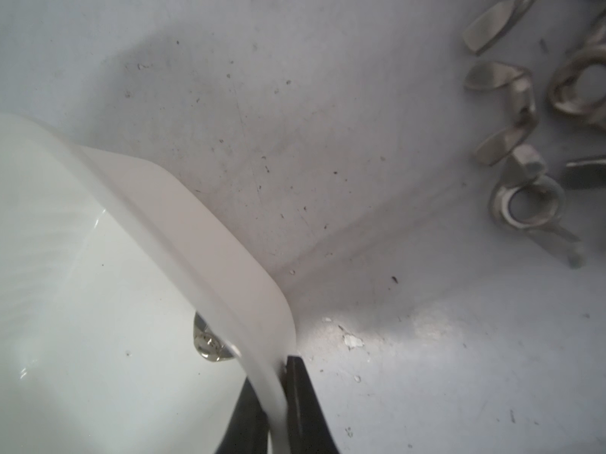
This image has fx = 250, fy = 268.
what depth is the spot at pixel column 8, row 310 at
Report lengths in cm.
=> The camera is 15.2 cm from the spot at pixel column 8, row 310.
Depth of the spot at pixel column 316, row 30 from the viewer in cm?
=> The spot at pixel column 316, row 30 sits about 11.1 cm away.
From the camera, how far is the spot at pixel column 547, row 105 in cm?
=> 9.6 cm.
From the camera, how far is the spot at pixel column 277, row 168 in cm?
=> It's roughly 12.2 cm from the lens.
